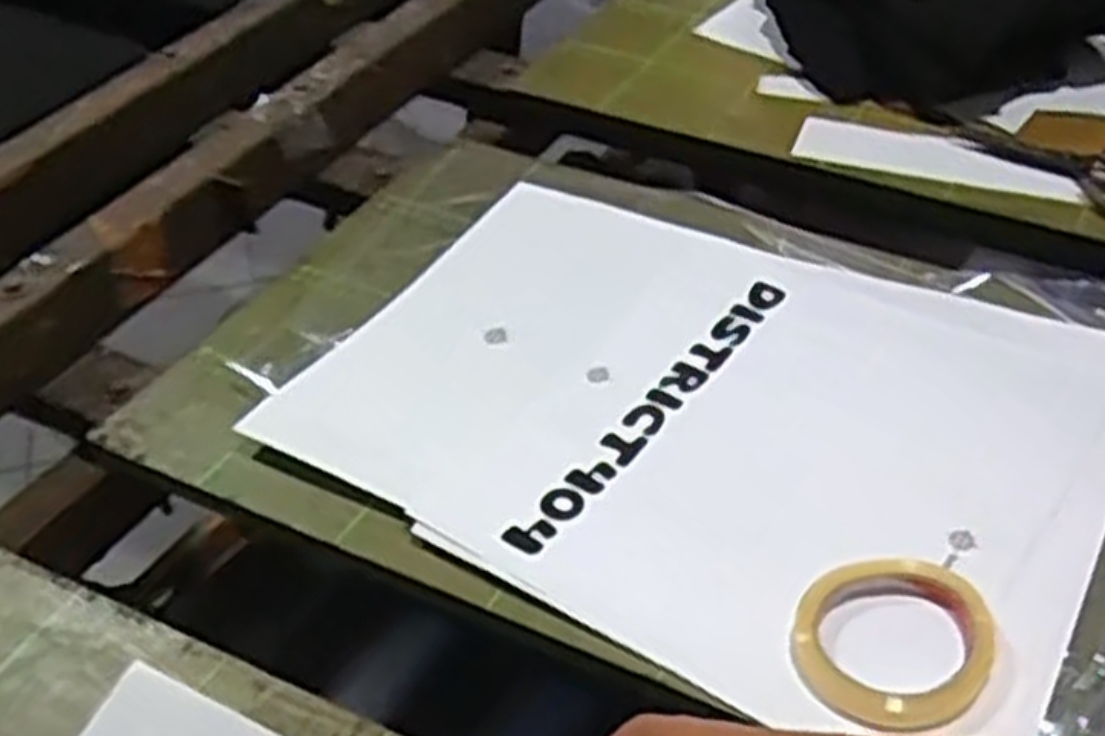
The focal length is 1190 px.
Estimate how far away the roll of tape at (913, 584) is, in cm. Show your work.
Edges: (789, 645), (997, 645)
Actual size ~ 10.6 cm
Apparent size = 997 - 789 = 208 px
Depth = focal length * actual size / apparent size = 1190 * 10.6 / 208 = 60.6 cm
